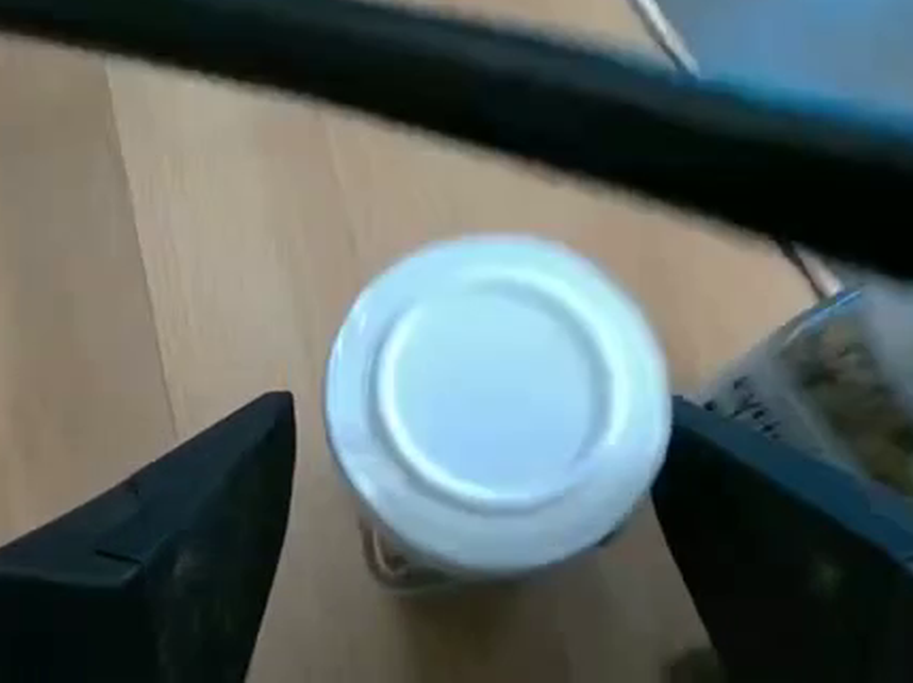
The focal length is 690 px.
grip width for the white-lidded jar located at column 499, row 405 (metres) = 0.046
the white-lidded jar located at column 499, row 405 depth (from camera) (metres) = 0.088
